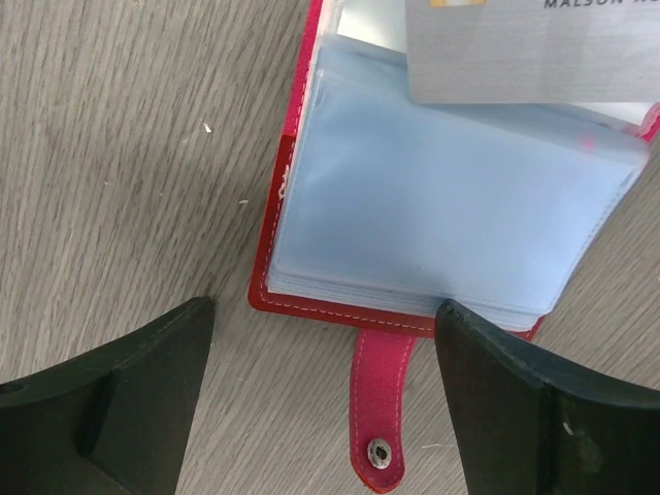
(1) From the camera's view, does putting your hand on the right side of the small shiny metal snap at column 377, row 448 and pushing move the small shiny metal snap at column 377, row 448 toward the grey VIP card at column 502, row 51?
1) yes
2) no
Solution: 2
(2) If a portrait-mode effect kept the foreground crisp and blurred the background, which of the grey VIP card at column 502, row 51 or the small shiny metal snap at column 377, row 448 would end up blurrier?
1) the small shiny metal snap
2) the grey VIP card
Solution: 1
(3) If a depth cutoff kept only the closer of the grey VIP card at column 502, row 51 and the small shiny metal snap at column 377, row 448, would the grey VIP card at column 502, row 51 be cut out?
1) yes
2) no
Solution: 2
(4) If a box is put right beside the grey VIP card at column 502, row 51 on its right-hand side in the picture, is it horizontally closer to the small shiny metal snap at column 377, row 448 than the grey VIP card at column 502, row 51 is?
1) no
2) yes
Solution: 1
